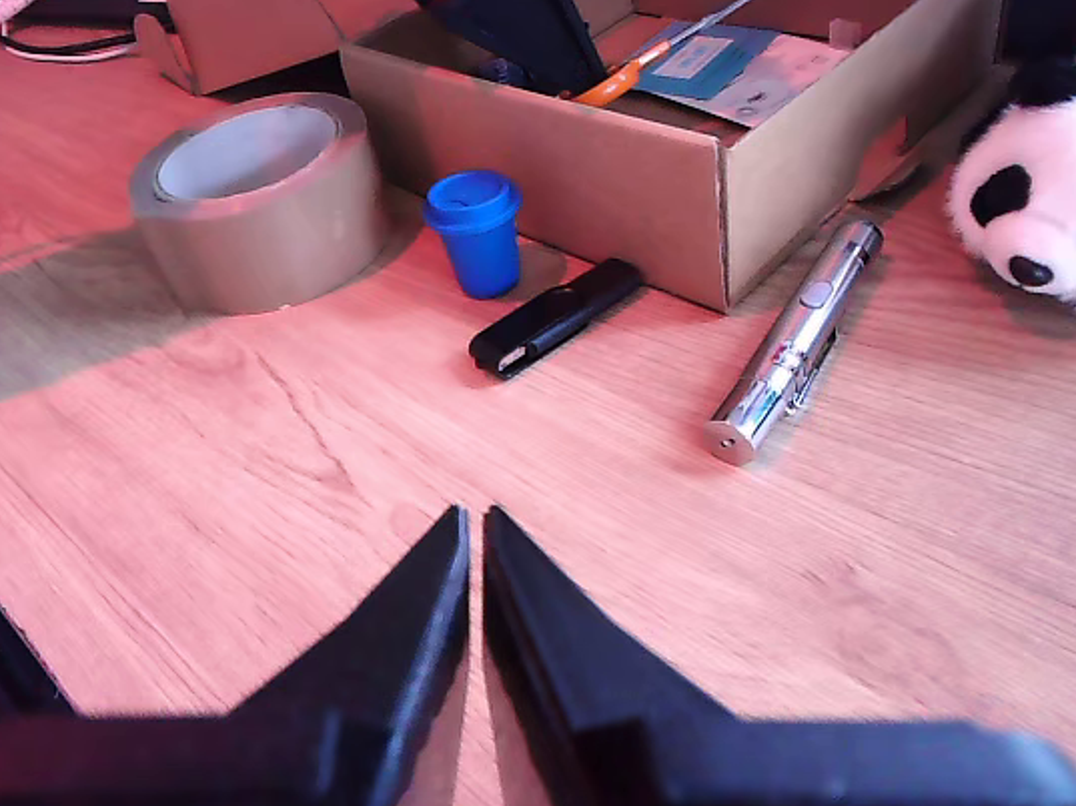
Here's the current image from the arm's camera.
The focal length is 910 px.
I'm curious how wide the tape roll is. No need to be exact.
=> 0.10m
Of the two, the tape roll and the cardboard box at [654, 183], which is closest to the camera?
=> the cardboard box
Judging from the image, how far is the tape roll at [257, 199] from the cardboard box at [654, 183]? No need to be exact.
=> 0.15m
